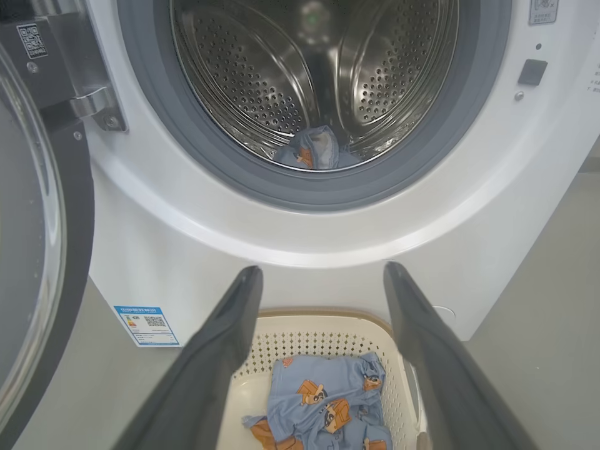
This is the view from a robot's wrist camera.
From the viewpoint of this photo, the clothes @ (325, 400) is 424 mm away.
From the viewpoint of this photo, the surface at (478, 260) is 389 mm away.
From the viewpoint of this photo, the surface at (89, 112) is 267 mm away.
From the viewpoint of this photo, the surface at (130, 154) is 323 mm away.
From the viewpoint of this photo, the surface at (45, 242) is 177 mm away.
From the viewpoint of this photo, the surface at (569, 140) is 279 mm away.
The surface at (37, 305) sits 179 mm from the camera.
